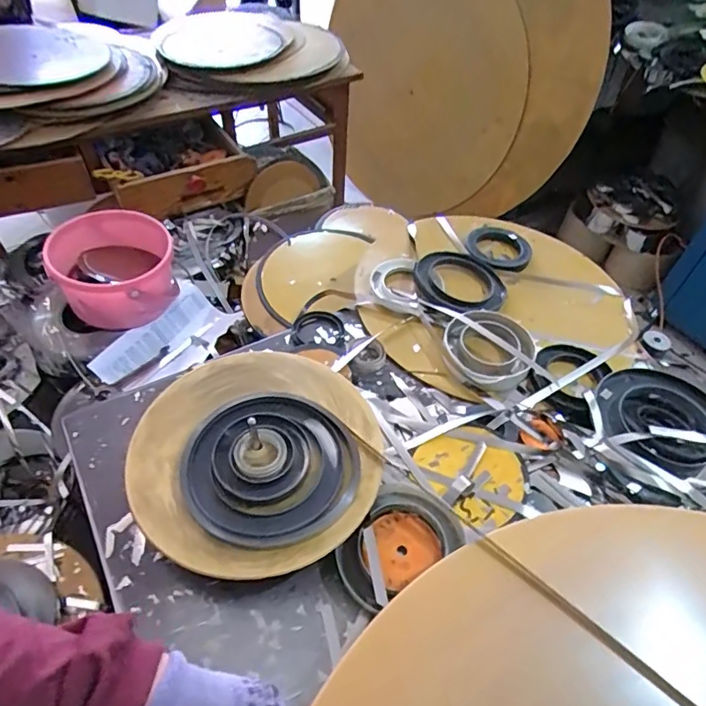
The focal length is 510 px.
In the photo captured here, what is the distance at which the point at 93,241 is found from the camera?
39.44 inches

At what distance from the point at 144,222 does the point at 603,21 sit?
60.54 inches

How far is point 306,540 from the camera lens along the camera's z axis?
531 mm

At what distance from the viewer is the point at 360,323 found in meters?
0.830

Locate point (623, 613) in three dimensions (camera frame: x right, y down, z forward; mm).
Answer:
(274, 264, 520)

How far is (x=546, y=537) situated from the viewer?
544 mm

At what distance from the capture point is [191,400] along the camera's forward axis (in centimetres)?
63.8

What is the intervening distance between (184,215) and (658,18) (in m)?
1.903

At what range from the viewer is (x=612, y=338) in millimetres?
836

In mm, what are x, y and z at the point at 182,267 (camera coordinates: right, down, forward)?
(-380, -190, 1144)

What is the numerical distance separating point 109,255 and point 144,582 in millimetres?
697

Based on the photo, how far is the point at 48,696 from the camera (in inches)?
12.19

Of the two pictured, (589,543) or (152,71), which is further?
(152,71)

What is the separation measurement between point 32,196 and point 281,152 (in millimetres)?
635

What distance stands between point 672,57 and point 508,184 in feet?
2.024

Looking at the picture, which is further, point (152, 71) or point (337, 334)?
point (152, 71)

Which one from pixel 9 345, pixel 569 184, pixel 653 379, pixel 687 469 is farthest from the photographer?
pixel 569 184

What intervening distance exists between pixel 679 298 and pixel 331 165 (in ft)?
4.262

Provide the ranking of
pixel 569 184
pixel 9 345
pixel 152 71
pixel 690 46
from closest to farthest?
1. pixel 9 345
2. pixel 152 71
3. pixel 690 46
4. pixel 569 184

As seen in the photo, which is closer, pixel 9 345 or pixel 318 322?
pixel 318 322

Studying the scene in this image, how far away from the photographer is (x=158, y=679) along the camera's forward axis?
1.110ft

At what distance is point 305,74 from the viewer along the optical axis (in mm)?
1345

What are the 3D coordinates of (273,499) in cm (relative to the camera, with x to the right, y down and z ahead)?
(-8.7, 15.9, 56.0)
